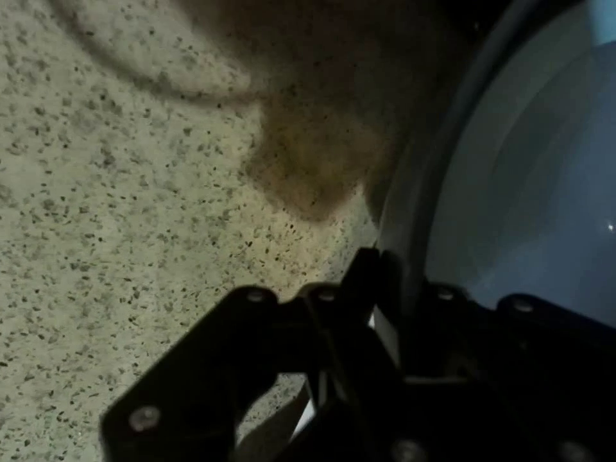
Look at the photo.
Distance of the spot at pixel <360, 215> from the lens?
35.5 centimeters.

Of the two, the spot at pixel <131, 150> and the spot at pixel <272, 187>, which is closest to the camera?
The spot at pixel <131, 150>.

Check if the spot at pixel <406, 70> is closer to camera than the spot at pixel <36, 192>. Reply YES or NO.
NO.

